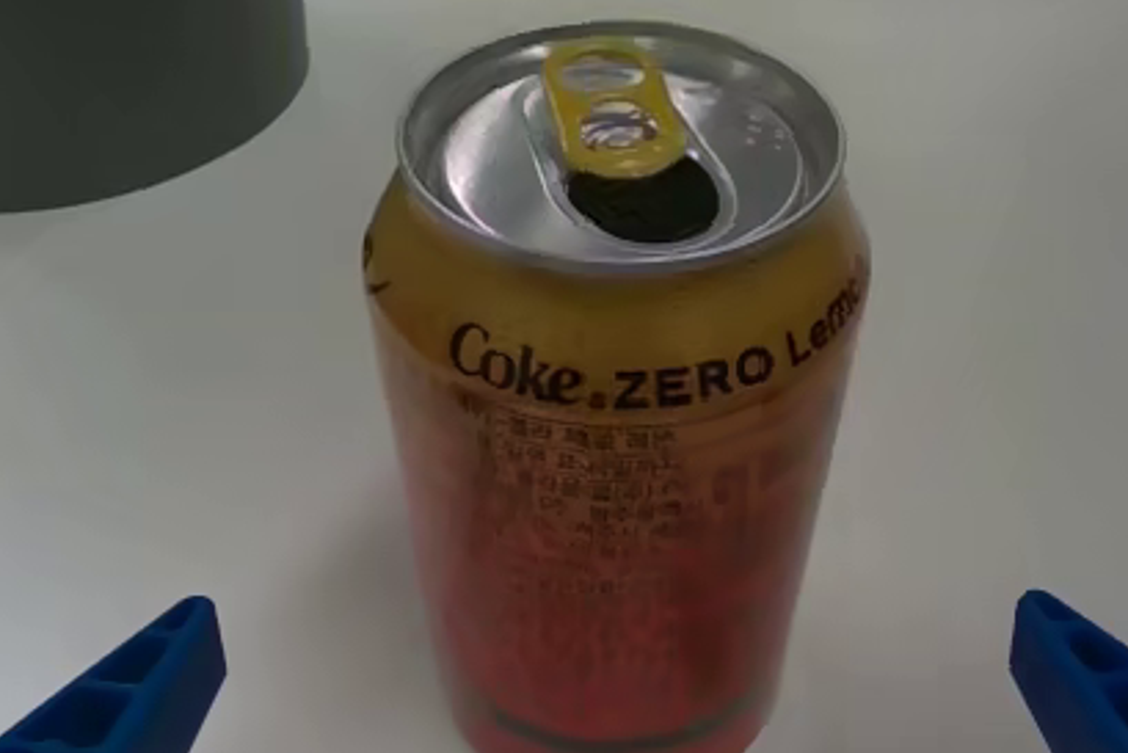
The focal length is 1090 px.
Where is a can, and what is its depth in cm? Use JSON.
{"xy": [627, 423], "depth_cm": 12.6}
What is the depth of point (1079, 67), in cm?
40.8
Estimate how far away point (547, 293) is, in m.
0.121
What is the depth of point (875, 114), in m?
0.380
